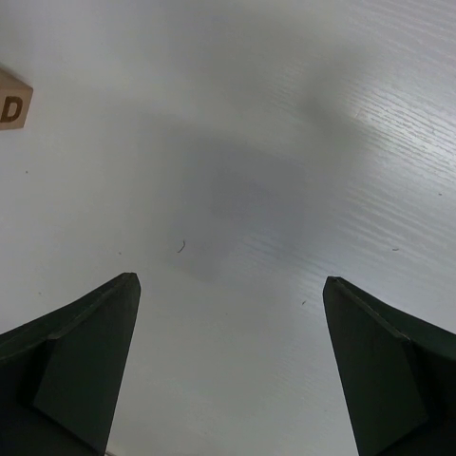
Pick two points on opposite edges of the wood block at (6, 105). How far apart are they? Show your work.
Physical span ≈ 3.6 cm
Edge pixels: (6, 129), (7, 72)
Span in pixels = √((7 − 6)² + (129 − 72)²) = 57 px
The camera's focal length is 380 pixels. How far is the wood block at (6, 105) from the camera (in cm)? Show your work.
Depth = focal length × physical span ÷ span in pixels = 380 × 3.6 ÷ 57 = 24.0 cm
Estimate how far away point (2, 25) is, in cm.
23.7
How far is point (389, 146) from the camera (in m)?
0.208
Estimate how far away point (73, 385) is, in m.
0.090
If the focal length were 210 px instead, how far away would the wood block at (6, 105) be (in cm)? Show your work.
Depth = focal length × physical span ÷ span in pixels = 210 × 3.6 ÷ 57 = 13.3 cm
